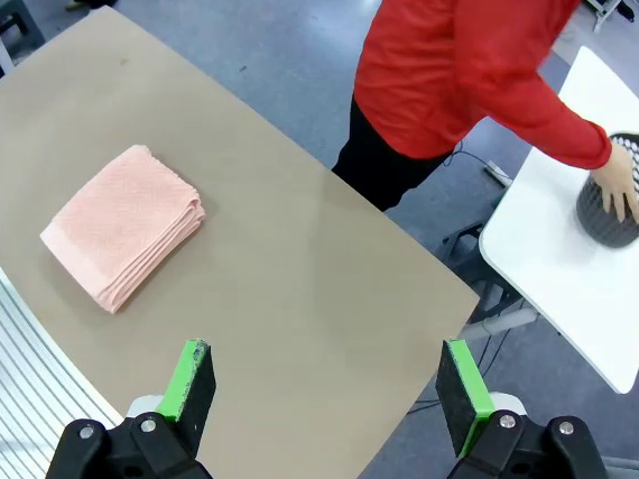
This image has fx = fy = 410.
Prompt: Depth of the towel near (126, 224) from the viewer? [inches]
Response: 25.0

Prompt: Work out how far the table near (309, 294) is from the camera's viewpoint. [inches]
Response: 27.7

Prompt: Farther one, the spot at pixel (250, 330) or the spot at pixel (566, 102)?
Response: spot at pixel (566, 102)

